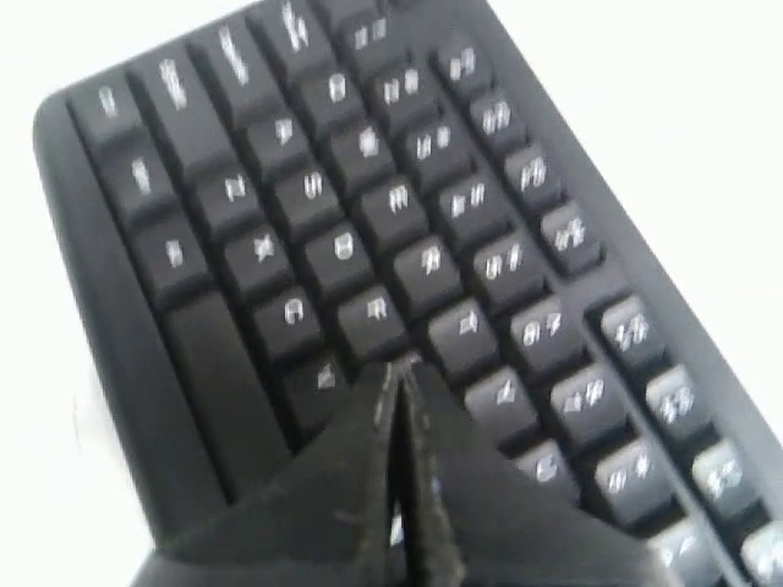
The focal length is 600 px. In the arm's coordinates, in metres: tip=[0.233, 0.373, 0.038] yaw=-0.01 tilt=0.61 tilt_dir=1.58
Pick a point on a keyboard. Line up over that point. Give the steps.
Keyboard: at (313, 190)
Where the gripper would land: (395, 436)
Gap right in the picture ≈ -0.024 m
Gap up in the picture ≈ 0.064 m
Picture right, in the arm's axes = (cos(yaw), sin(yaw)) = (cos(-0.01), sin(-0.01)) = (1.000, -0.010)
Picture up, in the arm's axes = (-sin(yaw), cos(yaw)) = (0.010, 1.000)
Move = gap right * picture right + gap up * picture up = -0.024 * (1.000, -0.010) + 0.064 * (0.010, 1.000) = (-0.023, 0.064) m
Goal = tip + move = (0.233, 0.373) + (-0.023, 0.064) = (0.210, 0.437) m
Length of the move = sqrt((-0.023)^2 + 0.064^2) = 0.068 m
Already lined up (within 0.02 m)? 0.068 >= 0.02, so no
